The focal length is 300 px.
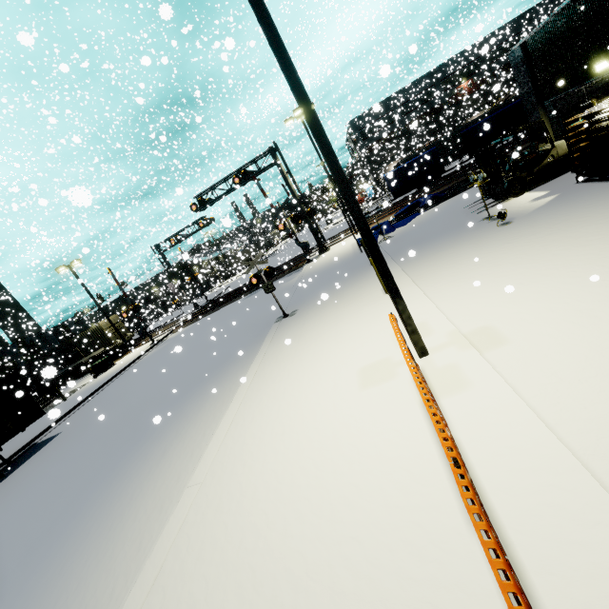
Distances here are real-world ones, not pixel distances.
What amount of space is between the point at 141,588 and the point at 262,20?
7488mm

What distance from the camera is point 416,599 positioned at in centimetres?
245

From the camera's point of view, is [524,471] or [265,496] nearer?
[524,471]

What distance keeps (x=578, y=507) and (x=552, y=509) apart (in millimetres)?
177

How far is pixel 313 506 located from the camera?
12.1ft

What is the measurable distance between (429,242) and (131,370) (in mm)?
21244

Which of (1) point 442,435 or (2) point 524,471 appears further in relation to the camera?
(2) point 524,471

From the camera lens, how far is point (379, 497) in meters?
3.38

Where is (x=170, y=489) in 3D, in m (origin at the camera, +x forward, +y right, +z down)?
(6.05, -2.65, 3.68)

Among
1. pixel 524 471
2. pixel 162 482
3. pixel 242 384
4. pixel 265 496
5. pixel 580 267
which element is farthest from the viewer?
pixel 242 384

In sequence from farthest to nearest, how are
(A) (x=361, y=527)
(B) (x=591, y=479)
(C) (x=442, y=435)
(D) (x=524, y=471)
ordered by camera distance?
(A) (x=361, y=527)
(D) (x=524, y=471)
(B) (x=591, y=479)
(C) (x=442, y=435)

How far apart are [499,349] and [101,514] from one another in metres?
8.51

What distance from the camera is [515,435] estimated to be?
128 inches

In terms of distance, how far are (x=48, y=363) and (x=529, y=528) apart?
43.0 m

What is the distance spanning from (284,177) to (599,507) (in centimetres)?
2413

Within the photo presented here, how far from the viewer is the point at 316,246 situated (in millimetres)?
32188

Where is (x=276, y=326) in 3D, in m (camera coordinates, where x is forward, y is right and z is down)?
(11.77, -1.08, 0.86)

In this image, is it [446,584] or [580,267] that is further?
[580,267]

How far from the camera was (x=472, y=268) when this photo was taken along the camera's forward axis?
7973 mm

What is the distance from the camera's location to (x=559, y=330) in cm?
447

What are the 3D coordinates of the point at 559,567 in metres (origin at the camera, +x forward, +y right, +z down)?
(2.21, 1.84, 1.91)

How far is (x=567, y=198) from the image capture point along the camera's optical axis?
29.7ft

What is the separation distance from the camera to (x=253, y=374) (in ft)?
27.9
